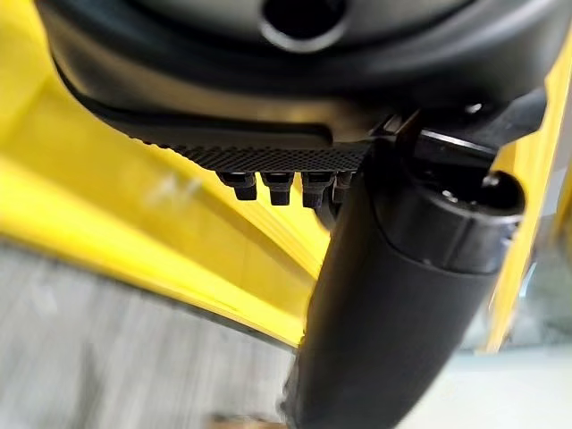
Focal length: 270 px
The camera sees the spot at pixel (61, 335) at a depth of 63.3 cm.
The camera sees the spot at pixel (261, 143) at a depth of 6.1 cm.
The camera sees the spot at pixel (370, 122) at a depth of 5.2 cm.
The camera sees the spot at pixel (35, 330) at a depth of 59.1 cm.
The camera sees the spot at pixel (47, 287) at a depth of 62.9 cm.
